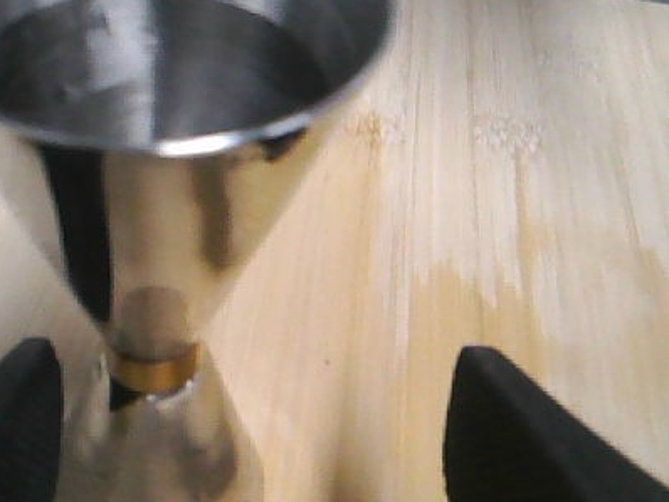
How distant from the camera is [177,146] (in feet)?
0.23

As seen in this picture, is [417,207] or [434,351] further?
[417,207]

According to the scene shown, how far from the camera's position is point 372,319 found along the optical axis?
0.19 meters

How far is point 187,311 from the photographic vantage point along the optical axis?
0.335 ft

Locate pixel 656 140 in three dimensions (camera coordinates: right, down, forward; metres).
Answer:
(0.092, -0.033, 0.248)

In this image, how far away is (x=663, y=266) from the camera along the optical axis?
217 millimetres

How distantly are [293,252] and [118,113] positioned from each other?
117 mm

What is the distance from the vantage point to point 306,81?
0.09 m

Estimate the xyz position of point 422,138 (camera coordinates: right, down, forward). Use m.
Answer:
(0.025, -0.032, 0.235)

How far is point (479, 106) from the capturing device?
0.25m

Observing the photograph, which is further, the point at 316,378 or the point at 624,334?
the point at 624,334

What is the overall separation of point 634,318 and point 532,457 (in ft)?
0.40

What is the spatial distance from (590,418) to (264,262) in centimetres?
7.8

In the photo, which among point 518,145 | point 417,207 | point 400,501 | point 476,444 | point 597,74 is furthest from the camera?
point 597,74

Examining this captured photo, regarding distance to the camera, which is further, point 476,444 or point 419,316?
point 419,316

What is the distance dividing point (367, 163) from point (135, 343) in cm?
12.8

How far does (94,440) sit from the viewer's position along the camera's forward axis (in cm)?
13.3

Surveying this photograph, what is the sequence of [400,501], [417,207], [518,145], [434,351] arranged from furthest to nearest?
[518,145] > [417,207] > [434,351] > [400,501]

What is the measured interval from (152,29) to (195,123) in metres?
0.01

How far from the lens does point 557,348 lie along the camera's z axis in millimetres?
197

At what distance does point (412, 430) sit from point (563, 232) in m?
0.07

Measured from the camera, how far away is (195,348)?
12.4 cm

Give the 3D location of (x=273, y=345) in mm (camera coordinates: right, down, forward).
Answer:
(-14, 21, 185)
